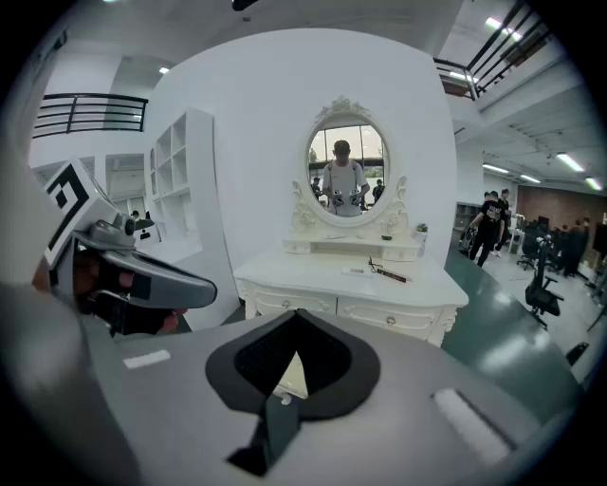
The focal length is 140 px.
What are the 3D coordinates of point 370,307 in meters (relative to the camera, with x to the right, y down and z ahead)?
(0.242, 0.234, 0.439)

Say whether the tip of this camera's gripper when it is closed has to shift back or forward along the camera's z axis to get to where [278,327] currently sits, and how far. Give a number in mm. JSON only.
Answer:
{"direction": "back", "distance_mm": 24}

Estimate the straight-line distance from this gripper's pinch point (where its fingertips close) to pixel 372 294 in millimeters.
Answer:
423

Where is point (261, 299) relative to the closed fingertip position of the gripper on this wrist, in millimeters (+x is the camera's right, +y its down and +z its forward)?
(-169, 218, 499)

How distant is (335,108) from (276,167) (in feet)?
1.592

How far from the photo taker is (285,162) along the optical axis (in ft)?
2.679

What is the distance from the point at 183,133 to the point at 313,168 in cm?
113.8

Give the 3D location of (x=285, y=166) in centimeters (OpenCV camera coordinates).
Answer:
(-8.9, -44.9, 82.4)

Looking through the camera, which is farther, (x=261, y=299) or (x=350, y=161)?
(x=350, y=161)

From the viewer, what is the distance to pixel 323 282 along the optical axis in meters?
0.523

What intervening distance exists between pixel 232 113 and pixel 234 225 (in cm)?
92.0

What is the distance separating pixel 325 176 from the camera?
30.33 inches

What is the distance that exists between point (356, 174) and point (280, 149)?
0.485 metres

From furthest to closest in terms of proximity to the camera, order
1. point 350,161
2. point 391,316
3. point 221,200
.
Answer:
point 221,200
point 350,161
point 391,316

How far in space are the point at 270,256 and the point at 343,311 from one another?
479mm

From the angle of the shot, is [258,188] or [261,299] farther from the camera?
[258,188]

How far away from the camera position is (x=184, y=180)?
1015mm

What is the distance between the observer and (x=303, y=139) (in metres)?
0.706

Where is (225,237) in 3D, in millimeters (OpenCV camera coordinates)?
(-689, -15, 1226)

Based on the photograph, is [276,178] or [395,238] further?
[276,178]

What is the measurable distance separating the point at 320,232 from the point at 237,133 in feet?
3.139

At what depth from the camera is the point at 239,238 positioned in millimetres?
1155

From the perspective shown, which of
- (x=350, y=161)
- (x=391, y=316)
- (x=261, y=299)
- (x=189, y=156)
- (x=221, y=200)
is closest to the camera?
(x=391, y=316)

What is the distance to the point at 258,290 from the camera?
591 millimetres

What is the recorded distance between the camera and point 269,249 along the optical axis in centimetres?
90.3

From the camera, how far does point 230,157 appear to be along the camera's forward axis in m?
0.961

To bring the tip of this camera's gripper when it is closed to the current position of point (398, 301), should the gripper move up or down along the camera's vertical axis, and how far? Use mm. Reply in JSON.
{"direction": "down", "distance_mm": 144}
